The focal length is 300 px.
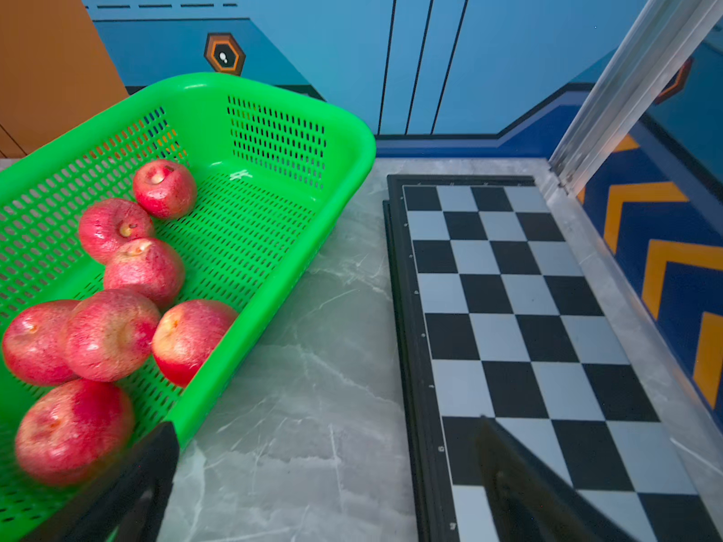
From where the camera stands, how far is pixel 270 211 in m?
0.35

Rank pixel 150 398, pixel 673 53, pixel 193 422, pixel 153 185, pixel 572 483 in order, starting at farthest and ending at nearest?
1. pixel 673 53
2. pixel 153 185
3. pixel 150 398
4. pixel 572 483
5. pixel 193 422

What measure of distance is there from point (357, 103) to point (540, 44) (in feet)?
0.69

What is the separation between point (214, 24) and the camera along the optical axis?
0.31m

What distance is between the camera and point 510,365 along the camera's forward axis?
0.24 m

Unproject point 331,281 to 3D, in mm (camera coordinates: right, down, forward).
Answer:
(-32, 10, 306)

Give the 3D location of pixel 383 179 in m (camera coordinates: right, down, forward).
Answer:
(0.026, -0.111, 0.395)

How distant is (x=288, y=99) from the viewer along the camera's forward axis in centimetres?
30.6

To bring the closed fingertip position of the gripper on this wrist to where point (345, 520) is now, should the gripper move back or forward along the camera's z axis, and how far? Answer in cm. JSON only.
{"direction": "forward", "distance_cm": 11.1}

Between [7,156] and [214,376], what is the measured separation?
578mm

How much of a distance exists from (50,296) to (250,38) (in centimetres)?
32.4

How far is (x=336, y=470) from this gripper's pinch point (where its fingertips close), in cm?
15.2

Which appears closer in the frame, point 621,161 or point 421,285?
point 421,285

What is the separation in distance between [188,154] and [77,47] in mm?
159

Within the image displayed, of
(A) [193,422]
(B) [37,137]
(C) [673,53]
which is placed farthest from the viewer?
(B) [37,137]

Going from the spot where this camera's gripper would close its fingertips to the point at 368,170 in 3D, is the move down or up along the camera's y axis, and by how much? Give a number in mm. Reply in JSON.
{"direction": "up", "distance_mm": 127}

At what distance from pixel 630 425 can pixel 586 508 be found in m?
0.20

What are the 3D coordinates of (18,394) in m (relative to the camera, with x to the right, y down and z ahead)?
(-0.280, 0.094, 0.219)

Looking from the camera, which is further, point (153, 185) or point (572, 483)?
point (153, 185)

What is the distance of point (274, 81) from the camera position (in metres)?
0.36

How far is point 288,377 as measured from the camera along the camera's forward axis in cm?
25.2

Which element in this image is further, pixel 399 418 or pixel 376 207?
pixel 376 207

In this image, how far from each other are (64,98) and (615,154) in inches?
27.75

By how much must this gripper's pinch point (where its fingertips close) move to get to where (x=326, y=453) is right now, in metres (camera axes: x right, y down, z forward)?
(-0.017, 0.077, 0.131)

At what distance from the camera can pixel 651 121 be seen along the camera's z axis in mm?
368

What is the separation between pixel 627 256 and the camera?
1.308 ft

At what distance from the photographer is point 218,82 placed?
324 mm
